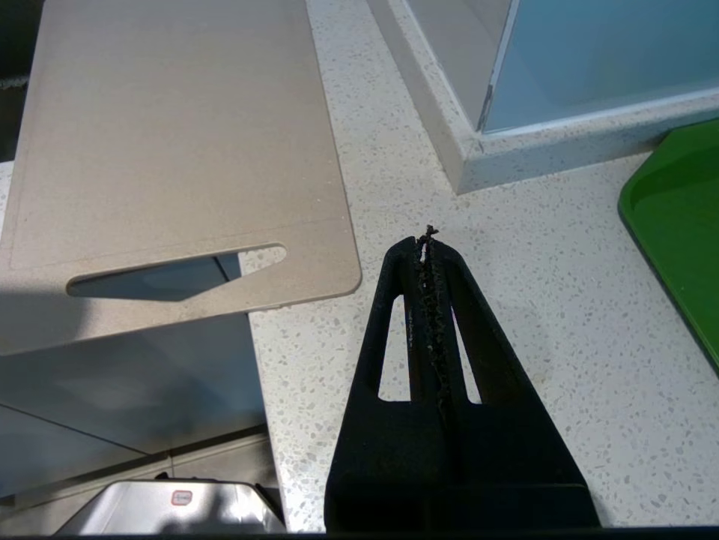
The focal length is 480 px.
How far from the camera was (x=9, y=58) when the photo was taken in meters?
0.722

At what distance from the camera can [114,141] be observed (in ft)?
1.288

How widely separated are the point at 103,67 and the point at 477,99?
332mm

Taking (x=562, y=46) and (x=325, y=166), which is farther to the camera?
(x=325, y=166)

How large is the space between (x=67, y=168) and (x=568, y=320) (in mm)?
388

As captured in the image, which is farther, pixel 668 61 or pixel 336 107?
pixel 336 107

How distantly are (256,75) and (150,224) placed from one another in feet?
0.542

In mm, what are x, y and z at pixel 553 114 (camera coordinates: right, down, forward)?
(137, -110, 336)

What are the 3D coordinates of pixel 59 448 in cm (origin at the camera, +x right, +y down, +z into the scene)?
(-49.2, 29.3, 80.2)

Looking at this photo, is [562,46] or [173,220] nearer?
[562,46]

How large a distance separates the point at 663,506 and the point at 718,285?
16.1 centimetres

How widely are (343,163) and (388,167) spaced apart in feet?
0.116

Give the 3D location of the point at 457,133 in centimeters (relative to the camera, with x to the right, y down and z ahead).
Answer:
(6.9, -9.6, 33.8)

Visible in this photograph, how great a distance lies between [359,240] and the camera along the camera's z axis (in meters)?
0.345

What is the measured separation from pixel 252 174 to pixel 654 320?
305 mm

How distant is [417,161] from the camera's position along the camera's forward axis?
0.379m

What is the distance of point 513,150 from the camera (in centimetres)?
33.7

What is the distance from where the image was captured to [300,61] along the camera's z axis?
43.2 cm

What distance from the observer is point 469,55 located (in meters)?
0.315

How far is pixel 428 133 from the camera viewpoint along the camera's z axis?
15.23 inches

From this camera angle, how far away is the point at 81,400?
0.638 metres
